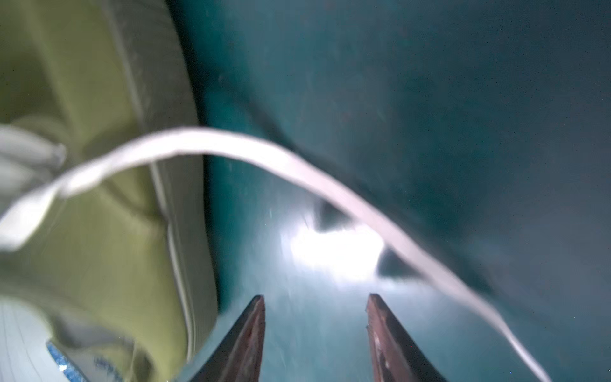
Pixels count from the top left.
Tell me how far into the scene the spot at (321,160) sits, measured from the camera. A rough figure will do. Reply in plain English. The depth of the spot at (321,160) is 10 cm.
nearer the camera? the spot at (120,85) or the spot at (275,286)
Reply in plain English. The spot at (120,85) and the spot at (275,286) differ in depth, and the closer of them is the spot at (120,85).
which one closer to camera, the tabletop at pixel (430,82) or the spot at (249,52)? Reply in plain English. The nearer to the camera, of the tabletop at pixel (430,82) and the spot at (249,52), is the tabletop at pixel (430,82).
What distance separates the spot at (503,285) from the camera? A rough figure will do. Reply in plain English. As far as I can tell, the spot at (503,285) is 9 cm from the camera.
